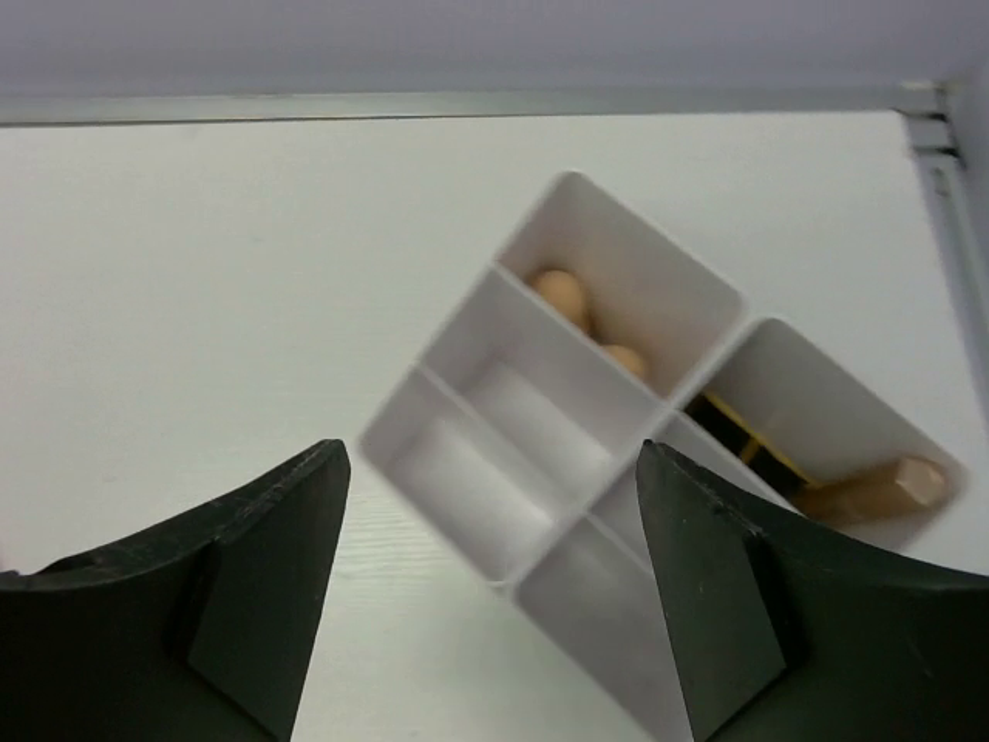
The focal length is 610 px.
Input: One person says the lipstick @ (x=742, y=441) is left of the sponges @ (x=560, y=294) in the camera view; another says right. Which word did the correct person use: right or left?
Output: right
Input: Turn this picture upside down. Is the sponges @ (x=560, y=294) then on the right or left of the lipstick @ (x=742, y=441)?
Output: right
